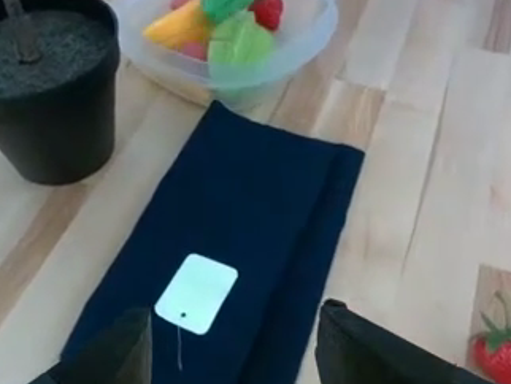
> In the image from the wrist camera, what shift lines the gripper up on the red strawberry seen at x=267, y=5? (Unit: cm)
6.4 right, 9.5 up
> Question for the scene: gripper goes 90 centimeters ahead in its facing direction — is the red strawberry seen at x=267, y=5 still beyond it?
No.
